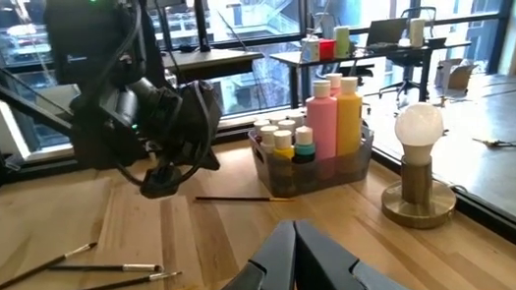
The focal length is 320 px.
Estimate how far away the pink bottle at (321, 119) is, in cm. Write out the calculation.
Actual span ≈ 12.5 cm
Edge pixels: (321, 81), (321, 158)
Span in the image = 158 - 81 = 77 px
Depth = focal length * actual span / span in the image = 320 * 12.5 / 77 = 51.9 cm
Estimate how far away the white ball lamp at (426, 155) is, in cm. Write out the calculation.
Actual span ≈ 15.6 cm
Edge pixels: (413, 227), (435, 107)
Span in the image = sqrt((435 - 413)^2 + (227 - 107)^2) = 122 px
Depth = focal length * actual span / span in the image = 320 * 15.6 / 122 = 40.9 cm
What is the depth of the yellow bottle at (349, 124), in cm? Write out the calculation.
Actual span ≈ 12.4 cm
Edge pixels: (349, 78), (349, 153)
Span in the image = 153 - 78 = 75 px
Depth = focal length * actual span / span in the image = 320 * 12.4 / 75 = 52.9 cm
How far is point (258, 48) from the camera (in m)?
3.539
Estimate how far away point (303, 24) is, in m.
3.575
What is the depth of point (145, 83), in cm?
35.3
